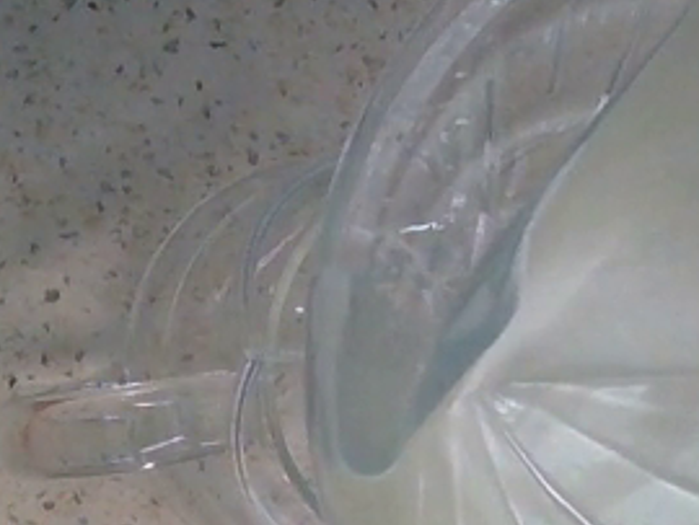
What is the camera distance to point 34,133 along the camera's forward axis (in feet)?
0.84

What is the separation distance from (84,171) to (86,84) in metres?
0.02

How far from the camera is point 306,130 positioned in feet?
0.91

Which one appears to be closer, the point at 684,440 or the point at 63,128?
the point at 684,440

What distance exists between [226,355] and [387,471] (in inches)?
4.54

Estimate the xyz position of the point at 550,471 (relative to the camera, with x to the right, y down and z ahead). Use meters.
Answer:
(0.032, 0.034, 0.159)

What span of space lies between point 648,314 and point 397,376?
0.04 metres

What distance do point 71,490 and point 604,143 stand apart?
6.71 inches

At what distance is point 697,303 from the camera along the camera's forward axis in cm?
15.1

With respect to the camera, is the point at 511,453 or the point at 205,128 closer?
the point at 511,453

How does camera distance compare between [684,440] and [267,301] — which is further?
[267,301]

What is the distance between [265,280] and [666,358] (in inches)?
5.21

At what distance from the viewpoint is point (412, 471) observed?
0.15 meters

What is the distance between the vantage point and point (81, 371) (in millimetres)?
252

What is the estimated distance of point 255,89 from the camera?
0.898 ft

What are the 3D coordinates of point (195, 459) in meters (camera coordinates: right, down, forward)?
(-0.040, 0.051, 0.258)

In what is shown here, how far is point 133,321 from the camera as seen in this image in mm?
257

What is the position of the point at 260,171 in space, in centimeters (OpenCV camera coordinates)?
(-2.3, -2.3, 27.1)

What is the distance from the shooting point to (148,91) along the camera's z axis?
10.43 inches

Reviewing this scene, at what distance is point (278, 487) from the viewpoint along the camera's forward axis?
0.26 meters
